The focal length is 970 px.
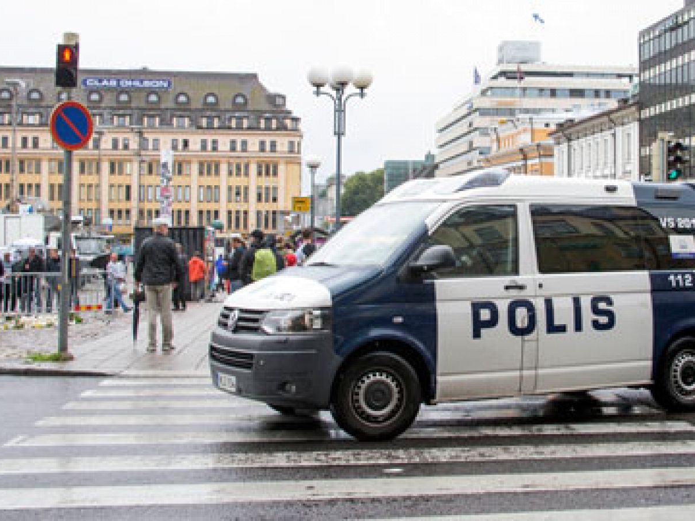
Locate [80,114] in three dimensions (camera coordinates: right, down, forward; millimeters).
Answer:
(-3808, -2089, 13700)

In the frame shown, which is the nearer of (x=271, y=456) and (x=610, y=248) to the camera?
(x=271, y=456)

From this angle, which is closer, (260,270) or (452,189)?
(452,189)

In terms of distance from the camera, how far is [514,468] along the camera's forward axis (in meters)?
7.16

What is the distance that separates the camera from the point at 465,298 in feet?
27.1

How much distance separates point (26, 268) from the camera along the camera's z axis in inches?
929

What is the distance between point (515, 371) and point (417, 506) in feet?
8.64

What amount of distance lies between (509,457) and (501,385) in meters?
1.00

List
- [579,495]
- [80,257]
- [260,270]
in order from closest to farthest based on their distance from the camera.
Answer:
[579,495] → [260,270] → [80,257]

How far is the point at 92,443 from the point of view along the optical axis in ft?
26.2

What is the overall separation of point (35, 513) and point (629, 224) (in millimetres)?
5987

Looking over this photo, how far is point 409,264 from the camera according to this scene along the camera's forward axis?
8094mm

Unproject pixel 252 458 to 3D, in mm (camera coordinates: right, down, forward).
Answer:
(-726, 1520, 7397)

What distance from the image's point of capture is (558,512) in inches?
235

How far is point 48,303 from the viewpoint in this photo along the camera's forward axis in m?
21.7

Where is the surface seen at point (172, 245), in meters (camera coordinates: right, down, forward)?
(-2.68, -0.23, 14.70)

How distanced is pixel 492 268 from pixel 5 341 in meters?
10.6

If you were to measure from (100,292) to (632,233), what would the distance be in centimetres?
1904

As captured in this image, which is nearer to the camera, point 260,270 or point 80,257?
point 260,270

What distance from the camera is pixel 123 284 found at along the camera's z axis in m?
26.6

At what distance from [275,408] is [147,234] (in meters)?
20.8

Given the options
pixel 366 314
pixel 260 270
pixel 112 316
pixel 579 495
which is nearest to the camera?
pixel 579 495

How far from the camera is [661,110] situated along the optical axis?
73264 millimetres
